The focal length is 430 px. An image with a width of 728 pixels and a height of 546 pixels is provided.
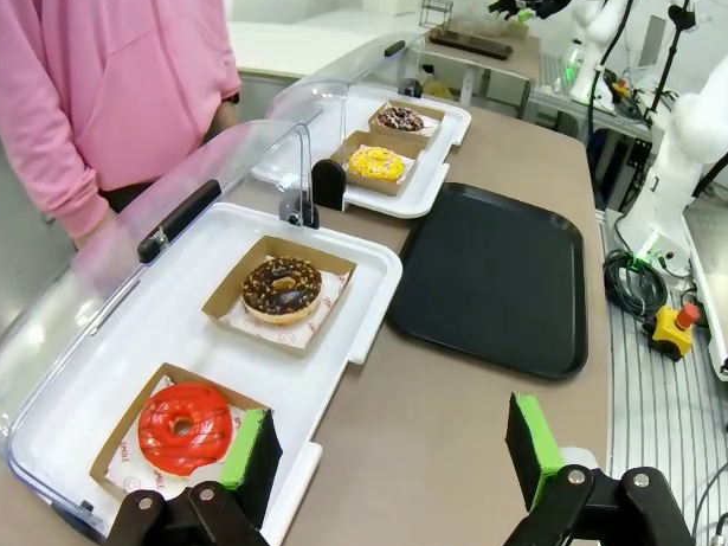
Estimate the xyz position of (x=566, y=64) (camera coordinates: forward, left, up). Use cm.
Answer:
(182.9, -101.8, 106.0)

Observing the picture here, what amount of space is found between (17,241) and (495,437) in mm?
2372

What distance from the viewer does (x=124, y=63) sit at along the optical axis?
0.50 m

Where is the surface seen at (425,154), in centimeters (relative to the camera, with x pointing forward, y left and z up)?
(79.6, -11.7, 22.7)

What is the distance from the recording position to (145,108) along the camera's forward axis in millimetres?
566

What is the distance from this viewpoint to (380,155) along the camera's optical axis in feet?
2.34

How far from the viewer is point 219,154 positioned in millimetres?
397

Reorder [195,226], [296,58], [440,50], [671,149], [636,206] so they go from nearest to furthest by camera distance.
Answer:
[195,226] → [671,149] → [636,206] → [296,58] → [440,50]

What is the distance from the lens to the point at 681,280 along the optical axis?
31.57 inches

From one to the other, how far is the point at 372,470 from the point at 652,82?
2.85 m

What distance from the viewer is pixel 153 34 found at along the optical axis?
1.711 ft

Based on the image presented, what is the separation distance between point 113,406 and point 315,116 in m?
0.43

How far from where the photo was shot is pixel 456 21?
1.91 m

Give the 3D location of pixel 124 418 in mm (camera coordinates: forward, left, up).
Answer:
(354, 232, -139)

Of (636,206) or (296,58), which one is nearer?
(636,206)

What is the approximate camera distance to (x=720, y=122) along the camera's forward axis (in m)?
0.56

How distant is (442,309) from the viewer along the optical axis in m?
0.53

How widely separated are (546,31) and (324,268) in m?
2.55

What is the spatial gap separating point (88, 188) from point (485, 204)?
0.64 meters

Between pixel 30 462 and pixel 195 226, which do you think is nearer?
pixel 30 462

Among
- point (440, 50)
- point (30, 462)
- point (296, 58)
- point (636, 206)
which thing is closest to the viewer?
point (30, 462)

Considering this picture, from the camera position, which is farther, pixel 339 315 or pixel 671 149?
pixel 671 149

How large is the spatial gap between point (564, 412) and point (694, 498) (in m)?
0.36
